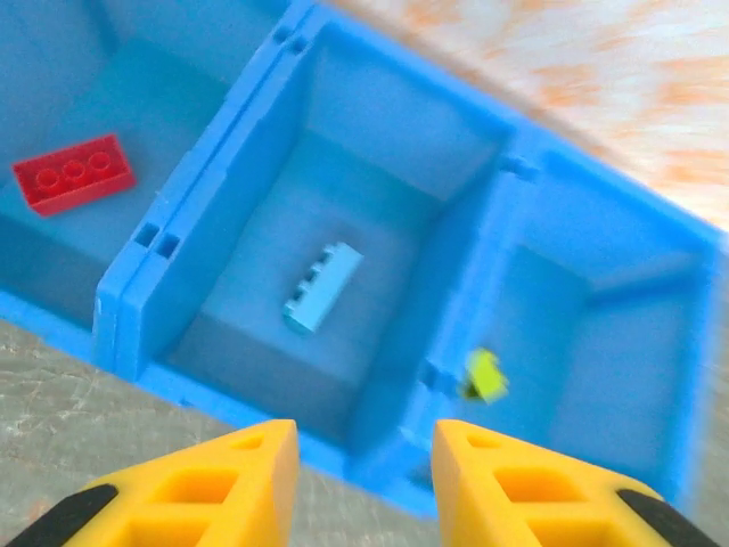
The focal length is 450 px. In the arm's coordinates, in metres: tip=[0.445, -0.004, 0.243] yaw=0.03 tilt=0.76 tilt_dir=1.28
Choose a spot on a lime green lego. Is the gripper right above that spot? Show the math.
Lime green lego: at (485, 375)
Spot straight below the gripper: (275, 409)
Error right in the image ~ 0.142 m
Error up in the image ~ 0.021 m
Image right, in the arm's axes = (cos(yaw), sin(yaw)) = (cos(0.03), sin(0.03)) = (1.000, 0.030)
Image up, in the arm's axes = (-sin(yaw), cos(yaw)) = (-0.030, 1.000)
Move = error right * image right + error up * image up = 0.142 * (1.000, 0.030) + 0.021 * (-0.030, 1.000) = (0.141, 0.025) m
New position = tip + move = (0.445, -0.004) + (0.141, 0.025) = (0.586, 0.021) m
Length of the move = sqrt(0.141**2 + 0.025**2) = 0.143 m
Lined up (within 0.02 m)? 0.143 >= 0.02, so no
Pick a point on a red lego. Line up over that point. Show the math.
Red lego: at (74, 173)
Spot straight below the gripper: (275, 409)
Error right in the image ~ -0.138 m
Error up in the image ~ 0.152 m
Image right, in the arm's axes = (cos(yaw), sin(yaw)) = (cos(0.03), sin(0.03)) = (1.000, 0.030)
Image up, in the arm's axes = (-sin(yaw), cos(yaw)) = (-0.030, 1.000)
Move = error right * image right + error up * image up = -0.138 * (1.000, 0.030) + 0.152 * (-0.030, 1.000) = (-0.143, 0.148) m
New position = tip + move = (0.445, -0.004) + (-0.143, 0.148) = (0.302, 0.144) m
Length of the move = sqrt((-0.143)**2 + 0.148**2) = 0.206 m
Lined up before moving (within 0.02 m)? 0.206 >= 0.02, so no
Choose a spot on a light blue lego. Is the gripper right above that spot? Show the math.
Light blue lego: at (322, 286)
Spot straight below the gripper: (275, 409)
Error right in the image ~ 0.026 m
Error up in the image ~ 0.079 m
Image right, in the arm's axes = (cos(yaw), sin(yaw)) = (cos(0.03), sin(0.03)) = (1.000, 0.030)
Image up, in the arm's axes = (-sin(yaw), cos(yaw)) = (-0.030, 1.000)
Move = error right * image right + error up * image up = 0.026 * (1.000, 0.030) + 0.079 * (-0.030, 1.000) = (0.024, 0.080) m
New position = tip + move = (0.445, -0.004) + (0.024, 0.080) = (0.469, 0.076) m
Length of the move = sqrt(0.024**2 + 0.080**2) = 0.084 m
Lined up (within 0.02 m)? 0.084 >= 0.02, so no
